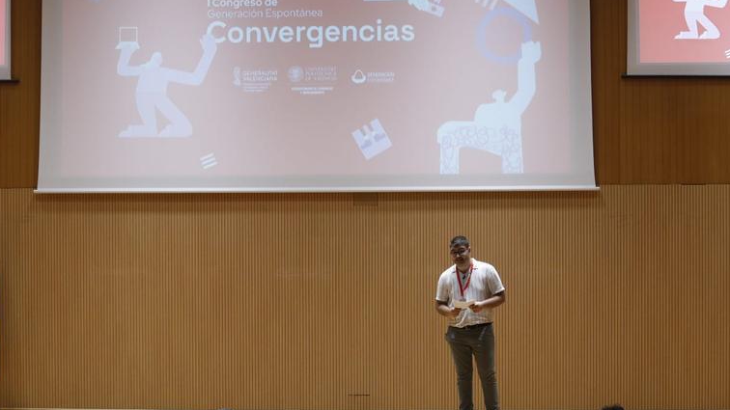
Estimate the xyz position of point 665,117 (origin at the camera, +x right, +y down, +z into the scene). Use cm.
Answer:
(280, -82, 1040)

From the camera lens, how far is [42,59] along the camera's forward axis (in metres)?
10.4

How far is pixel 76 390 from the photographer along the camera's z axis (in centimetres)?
1029

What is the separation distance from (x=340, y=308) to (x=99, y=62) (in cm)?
326

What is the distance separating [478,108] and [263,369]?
3.15 meters

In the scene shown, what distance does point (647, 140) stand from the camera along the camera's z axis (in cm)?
1038

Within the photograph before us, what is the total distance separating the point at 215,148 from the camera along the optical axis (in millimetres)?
10279

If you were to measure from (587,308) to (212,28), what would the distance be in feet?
14.4

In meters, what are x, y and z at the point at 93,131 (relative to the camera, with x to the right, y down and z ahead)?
(-2.57, -0.69, 10.35)

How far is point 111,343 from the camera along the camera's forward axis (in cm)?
1034

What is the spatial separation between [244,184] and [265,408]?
2093 mm

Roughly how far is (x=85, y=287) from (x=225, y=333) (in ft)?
4.61

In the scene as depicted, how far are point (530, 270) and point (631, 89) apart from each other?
194 centimetres

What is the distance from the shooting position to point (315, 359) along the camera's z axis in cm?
1025

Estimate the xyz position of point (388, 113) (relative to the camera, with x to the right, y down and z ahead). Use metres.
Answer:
(0.22, -0.85, 10.27)

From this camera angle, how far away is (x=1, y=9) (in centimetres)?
1046

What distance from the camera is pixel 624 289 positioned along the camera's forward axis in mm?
10319

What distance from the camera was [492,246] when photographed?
10292 mm
